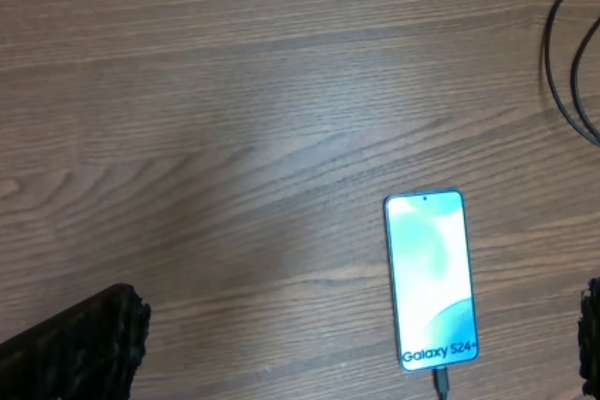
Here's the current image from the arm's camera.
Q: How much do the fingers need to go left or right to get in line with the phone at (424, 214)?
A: 2.1 in right.
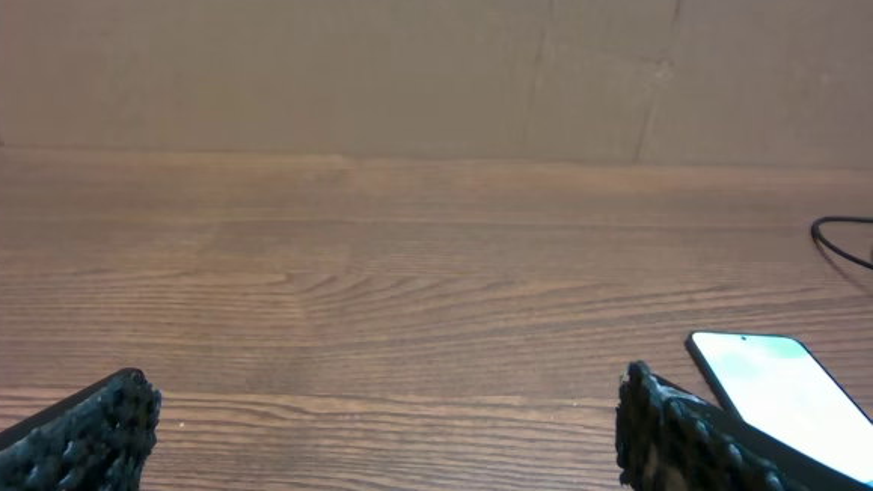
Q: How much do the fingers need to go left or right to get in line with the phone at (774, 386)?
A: 9.4 in right.
